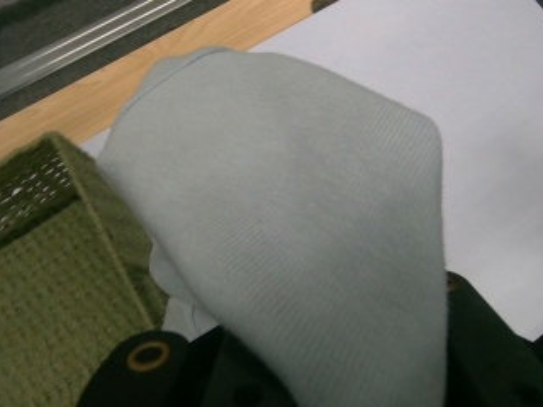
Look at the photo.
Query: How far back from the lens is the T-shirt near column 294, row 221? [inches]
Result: About 2.6 inches.
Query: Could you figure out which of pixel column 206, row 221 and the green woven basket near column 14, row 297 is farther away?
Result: The green woven basket near column 14, row 297.
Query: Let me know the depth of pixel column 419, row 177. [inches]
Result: About 2.6 inches.
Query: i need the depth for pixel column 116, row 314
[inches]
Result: About 16.6 inches.
